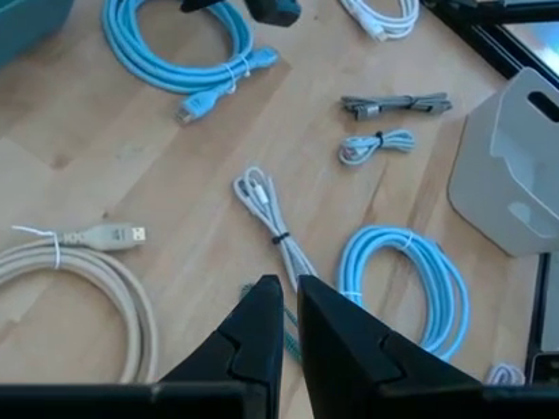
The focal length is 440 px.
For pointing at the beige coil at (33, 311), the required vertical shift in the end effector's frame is down.
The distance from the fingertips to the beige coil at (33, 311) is 9.1 in.
